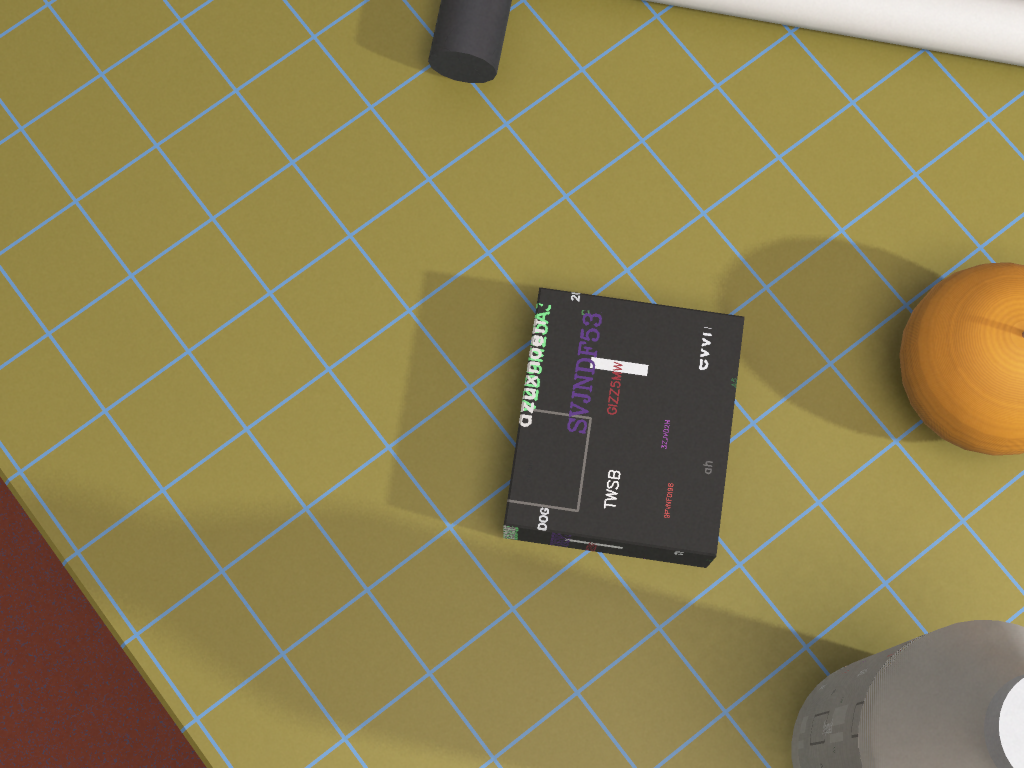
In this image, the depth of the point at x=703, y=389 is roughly fifty-nine centimetres.
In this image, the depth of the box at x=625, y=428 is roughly fifty-nine centimetres.
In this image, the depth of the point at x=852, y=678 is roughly fifty-three centimetres.
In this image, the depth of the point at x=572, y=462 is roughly fifty-nine centimetres.
